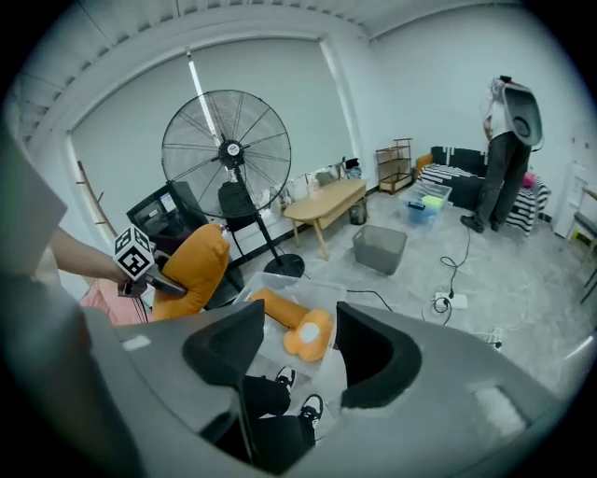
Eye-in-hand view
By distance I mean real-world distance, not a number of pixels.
Distance, the point at (258, 135) to the point at (336, 196)?
About 0.81m, straight-line.
distance camera the point at (357, 184)
The point at (357, 184) sits about 1.36m away.
Would you say the point at (336, 196) lies more than 2m from where the camera is? Return a boolean.
false
How far off is the point at (343, 163) from whoever took this picture?
1.70m from the camera.
With the point at (249, 149) as zero, what's the depth of the point at (303, 184)?
by 0.92m
